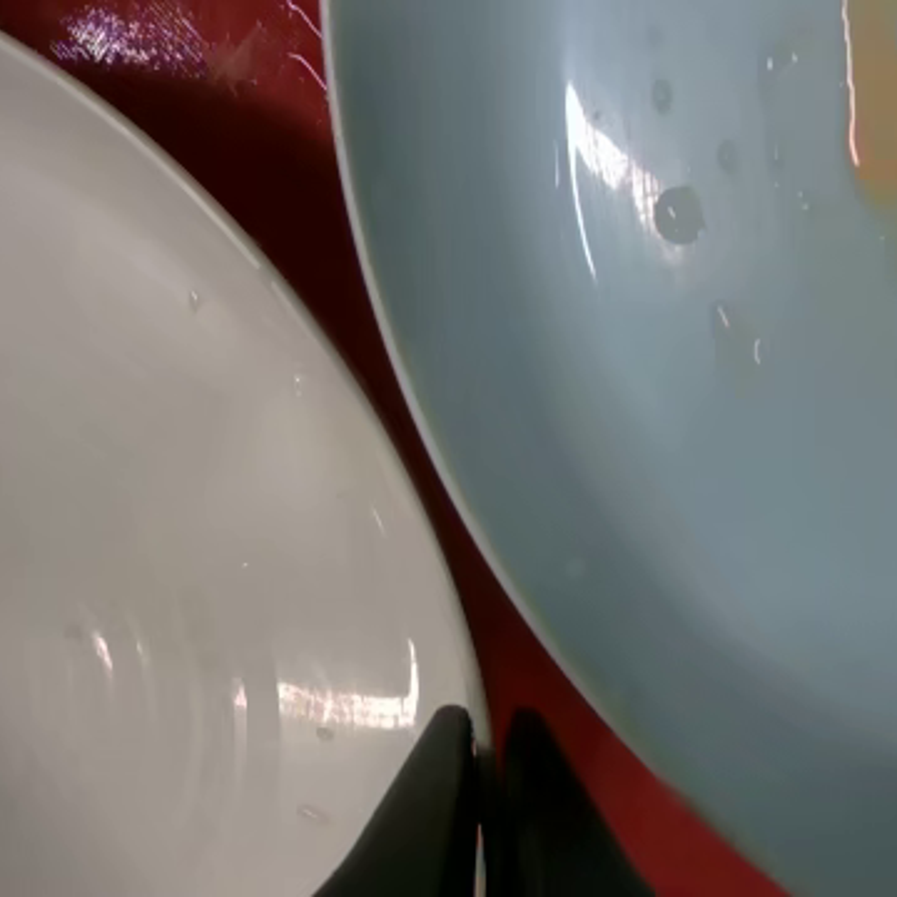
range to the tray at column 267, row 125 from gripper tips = 7.7 cm
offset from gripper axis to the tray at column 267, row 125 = left 2.6 cm and up 6.6 cm
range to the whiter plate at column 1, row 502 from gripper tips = 7.7 cm
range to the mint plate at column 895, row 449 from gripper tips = 5.6 cm
